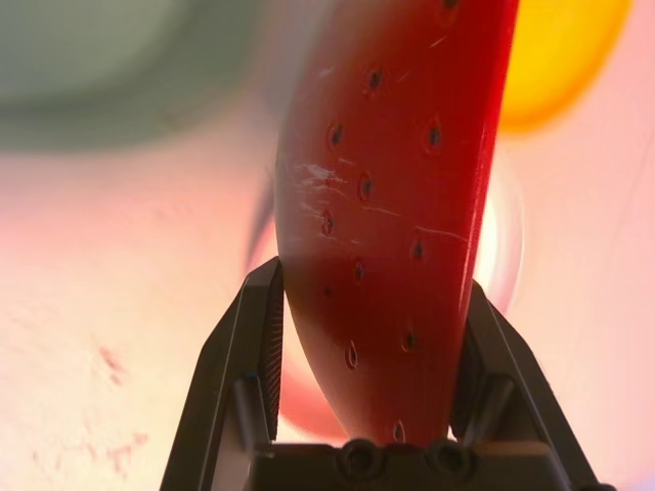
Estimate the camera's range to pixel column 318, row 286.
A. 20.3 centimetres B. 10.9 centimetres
B
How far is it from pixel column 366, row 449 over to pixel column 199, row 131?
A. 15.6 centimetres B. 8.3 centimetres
A
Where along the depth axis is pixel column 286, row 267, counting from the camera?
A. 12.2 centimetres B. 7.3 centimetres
A
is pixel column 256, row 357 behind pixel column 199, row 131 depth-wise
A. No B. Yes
A
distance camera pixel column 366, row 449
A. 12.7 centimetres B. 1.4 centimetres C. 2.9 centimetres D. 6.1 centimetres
D
